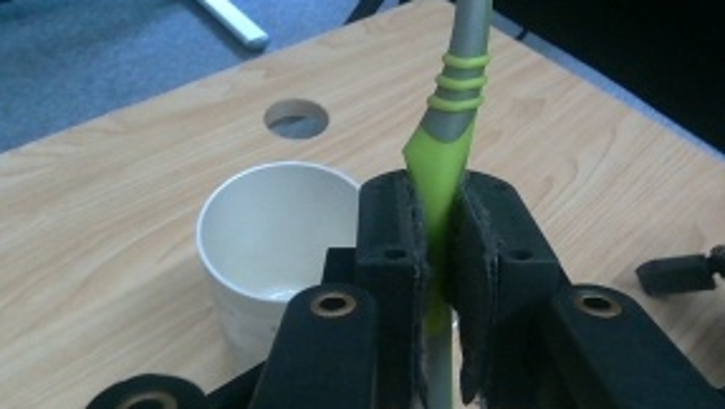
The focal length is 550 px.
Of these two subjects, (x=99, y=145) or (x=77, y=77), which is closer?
(x=99, y=145)

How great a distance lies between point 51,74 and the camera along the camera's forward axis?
1401mm

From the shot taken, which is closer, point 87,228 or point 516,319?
point 516,319

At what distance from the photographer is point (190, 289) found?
316 mm

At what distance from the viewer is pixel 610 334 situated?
66mm

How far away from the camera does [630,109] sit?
48.0 cm

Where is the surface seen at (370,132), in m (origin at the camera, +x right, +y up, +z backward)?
(0.006, 0.056, -0.425)

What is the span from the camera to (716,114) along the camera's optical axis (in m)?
1.123

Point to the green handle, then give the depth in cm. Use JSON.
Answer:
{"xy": [435, 157], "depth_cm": 9.9}

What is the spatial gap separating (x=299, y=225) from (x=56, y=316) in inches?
5.62

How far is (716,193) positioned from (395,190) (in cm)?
41.5

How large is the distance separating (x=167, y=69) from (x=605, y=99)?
1.245 meters

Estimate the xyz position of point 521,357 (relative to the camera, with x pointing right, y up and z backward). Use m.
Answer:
(0.024, -0.023, -0.081)

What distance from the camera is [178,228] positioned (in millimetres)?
346

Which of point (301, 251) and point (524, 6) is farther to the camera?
point (524, 6)

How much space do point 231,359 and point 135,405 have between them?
0.243 metres

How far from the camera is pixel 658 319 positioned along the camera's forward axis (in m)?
0.331

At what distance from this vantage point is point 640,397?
55mm

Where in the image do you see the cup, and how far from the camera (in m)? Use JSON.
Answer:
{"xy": [269, 231], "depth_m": 0.275}
